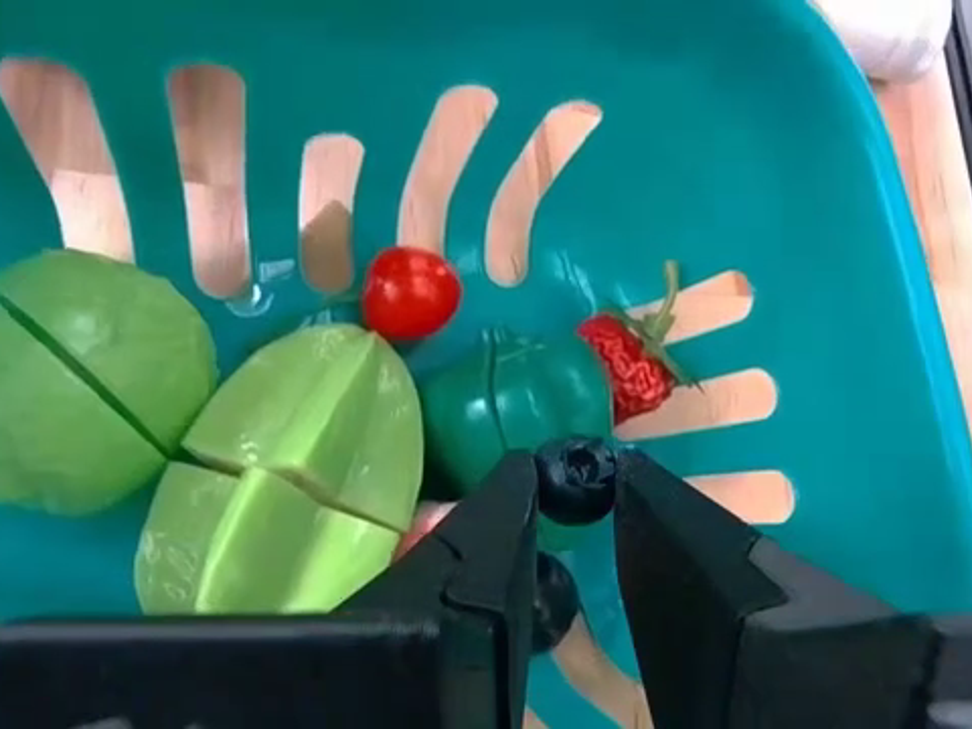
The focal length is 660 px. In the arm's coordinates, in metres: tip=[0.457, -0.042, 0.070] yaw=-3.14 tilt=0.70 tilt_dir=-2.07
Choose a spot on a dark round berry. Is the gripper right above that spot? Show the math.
Dark round berry: at (578, 472)
Going straight down, the gripper lands at: (585, 484)
Gap right in the picture ≈ -0.004 m
Gap up in the picture ≈ 0.002 m
Picture right, in the arm's axes = (cos(yaw), sin(yaw)) = (cos(-3.14), sin(-3.14)) = (-1.000, -0.002)
Picture up, in the arm's axes = (-sin(yaw), cos(yaw)) = (0.002, -1.000)
Move = gap right × picture right + gap up × picture up = -0.004 × (-1.000, -0.002) + 0.002 × (0.002, -1.000) = (0.004, -0.002) m
Goal = tip + move = (0.457, -0.042) + (0.004, -0.002) = (0.461, -0.044) m
Distance to move = √(0.004² + (-0.002)²) = 0.004 m
Lined up (within 0.02 m)? 0.004 < 0.02, so yes
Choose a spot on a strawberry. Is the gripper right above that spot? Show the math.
Strawberry: at (626, 365)
Going straight down, the gripper lands at: (585, 484)
Gap right in the picture ≈ 0.035 m
Gap up in the picture ≈ 0.035 m
Picture right, in the arm's axes = (cos(yaw), sin(yaw)) = (cos(-3.14), sin(-3.14)) = (-1.000, -0.002)
Picture up, in the arm's axes = (-sin(yaw), cos(yaw)) = (0.002, -1.000)
Move = gap right × picture right + gap up × picture up = 0.035 × (-1.000, -0.002) + 0.035 × (0.002, -1.000) = (-0.035, -0.035) m
Goal = tip + move = (0.457, -0.042) + (-0.035, -0.035) = (0.422, -0.077) m
Distance to move = √((-0.035)² + (-0.035)²) = 0.049 m
Lined up (within 0.02 m)? 0.049 ≥ 0.02, so no
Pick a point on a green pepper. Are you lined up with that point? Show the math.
Green pepper: at (505, 406)
Going straight down, the gripper lands at: (585, 484)
Gap right in the picture ≈ -0.001 m
Gap up in the picture ≈ 0.021 m
Picture right, in the arm's axes = (cos(yaw), sin(yaw)) = (cos(-3.14), sin(-3.14)) = (-1.000, -0.002)
Picture up, in the arm's axes = (-sin(yaw), cos(yaw)) = (0.002, -1.000)
Move = gap right × picture right + gap up × picture up = -0.001 × (-1.000, -0.002) + 0.021 × (0.002, -1.000) = (0.001, -0.021) m
Goal = tip + move = (0.457, -0.042) + (0.001, -0.021) = (0.458, -0.063) m
Distance to move = √(0.001² + (-0.021)²) = 0.021 m
Lined up (within 0.02 m)? 0.021 ≥ 0.02, so no
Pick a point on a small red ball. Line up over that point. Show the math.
Small red ball: at (412, 290)
Going straight down, the gripper lands at: (585, 484)
Gap right in the picture ≈ -0.020 m
Gap up in the picture ≈ 0.052 m
Picture right, in the arm's axes = (cos(yaw), sin(yaw)) = (cos(-3.14), sin(-3.14)) = (-1.000, -0.002)
Picture up, in the arm's axes = (-sin(yaw), cos(yaw)) = (0.002, -1.000)
Move = gap right × picture right + gap up × picture up = -0.020 × (-1.000, -0.002) + 0.052 × (0.002, -1.000) = (0.020, -0.052) m
Goal = tip + move = (0.457, -0.042) + (0.020, -0.052) = (0.477, -0.094) m
Distance to move = √(0.020² + (-0.052)²) = 0.056 m
Lined up already (within 0.02 m)? 0.056 ≥ 0.02, so no
